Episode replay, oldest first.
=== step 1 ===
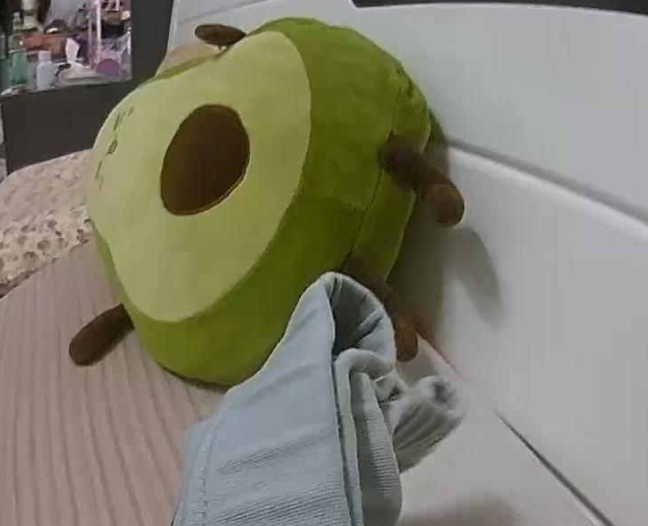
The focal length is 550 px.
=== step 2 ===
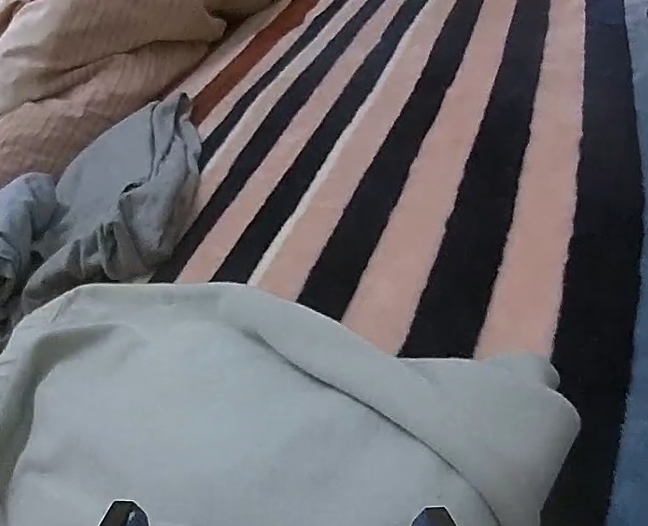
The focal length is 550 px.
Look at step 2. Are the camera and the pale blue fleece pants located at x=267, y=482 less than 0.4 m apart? yes
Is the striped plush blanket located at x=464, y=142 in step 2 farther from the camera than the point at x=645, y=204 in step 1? yes
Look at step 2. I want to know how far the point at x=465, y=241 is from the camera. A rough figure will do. about 0.25 m
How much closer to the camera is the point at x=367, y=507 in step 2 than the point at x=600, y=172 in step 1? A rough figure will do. 0.13 m
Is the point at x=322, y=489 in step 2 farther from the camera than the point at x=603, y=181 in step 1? no
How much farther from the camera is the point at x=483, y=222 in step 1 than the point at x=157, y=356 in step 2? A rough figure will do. 0.12 m
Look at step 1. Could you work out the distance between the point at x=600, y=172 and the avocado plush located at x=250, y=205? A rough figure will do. about 0.21 m
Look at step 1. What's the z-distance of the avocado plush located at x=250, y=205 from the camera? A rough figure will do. about 0.36 m
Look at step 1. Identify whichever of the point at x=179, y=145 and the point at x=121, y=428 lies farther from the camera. the point at x=179, y=145
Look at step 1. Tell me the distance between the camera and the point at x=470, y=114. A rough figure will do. about 0.37 m
